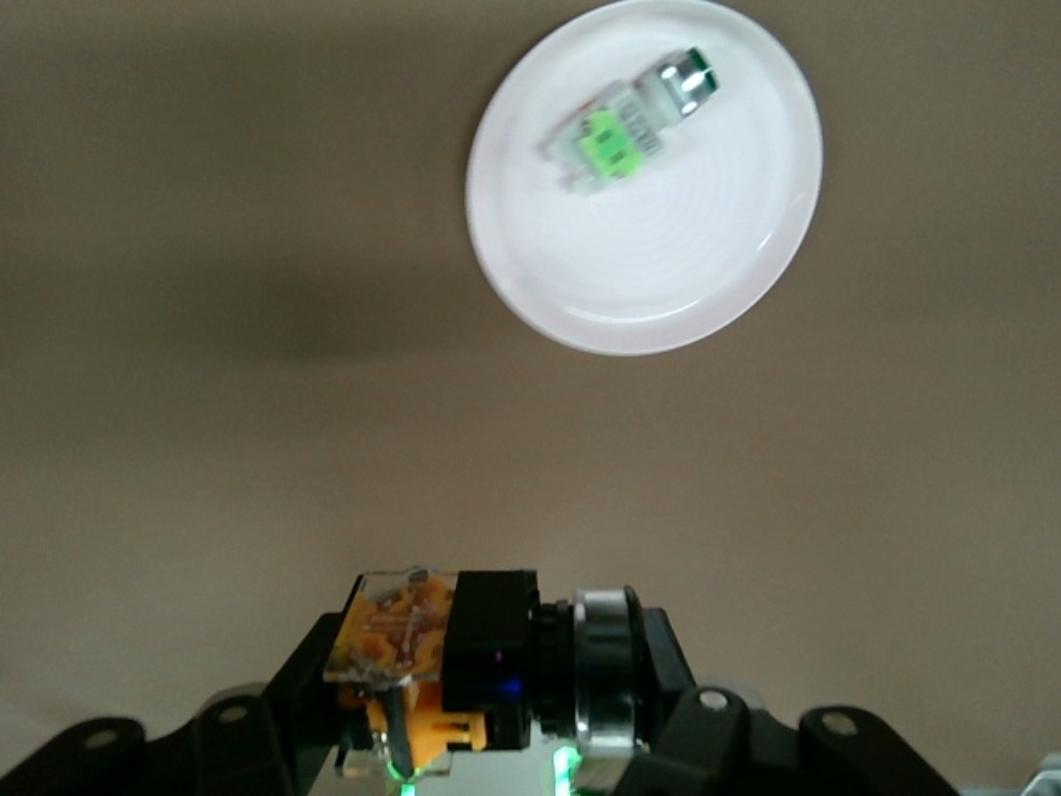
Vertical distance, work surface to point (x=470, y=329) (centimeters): 0.0
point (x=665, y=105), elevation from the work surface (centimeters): 2.2
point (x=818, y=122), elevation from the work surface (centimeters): 1.5
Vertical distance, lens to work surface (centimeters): 35.2
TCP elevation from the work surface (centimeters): 24.7
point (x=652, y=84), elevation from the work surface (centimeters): 1.9
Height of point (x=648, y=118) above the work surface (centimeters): 2.8
